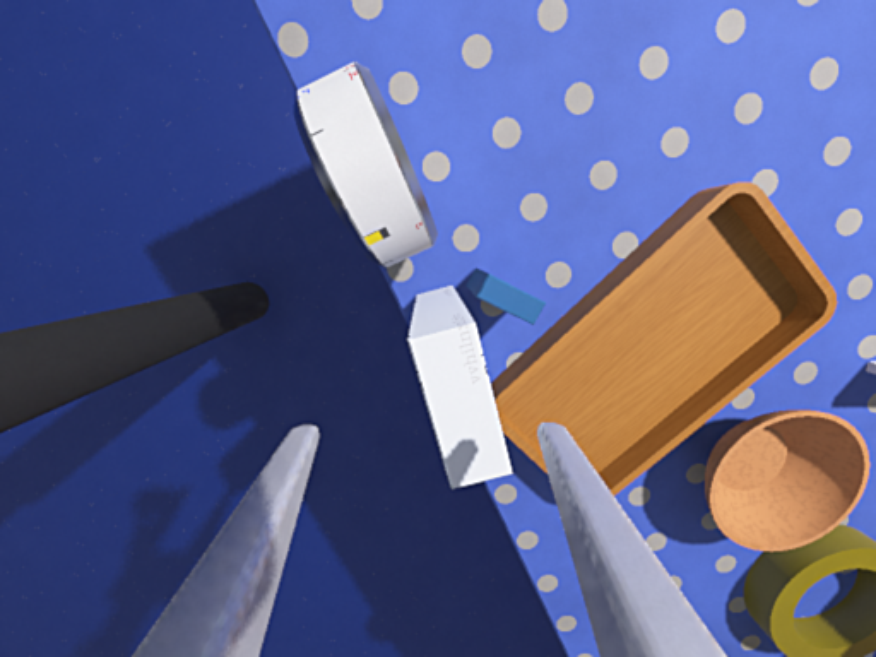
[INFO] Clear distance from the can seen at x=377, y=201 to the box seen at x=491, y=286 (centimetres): 3.0
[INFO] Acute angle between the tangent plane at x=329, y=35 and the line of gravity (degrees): 90
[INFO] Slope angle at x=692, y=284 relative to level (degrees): 0
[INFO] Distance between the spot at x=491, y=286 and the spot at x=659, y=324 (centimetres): 13.1
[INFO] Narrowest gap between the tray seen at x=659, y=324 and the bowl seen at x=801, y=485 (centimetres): 1.6
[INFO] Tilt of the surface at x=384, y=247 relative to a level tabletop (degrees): 54
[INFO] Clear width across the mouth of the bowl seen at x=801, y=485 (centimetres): 9.6
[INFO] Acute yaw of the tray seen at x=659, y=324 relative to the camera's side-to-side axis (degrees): 45
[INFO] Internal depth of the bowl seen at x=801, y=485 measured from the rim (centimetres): 2.9
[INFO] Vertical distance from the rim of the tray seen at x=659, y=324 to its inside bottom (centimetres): 1.8
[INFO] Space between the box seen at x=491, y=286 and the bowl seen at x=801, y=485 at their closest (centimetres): 15.6
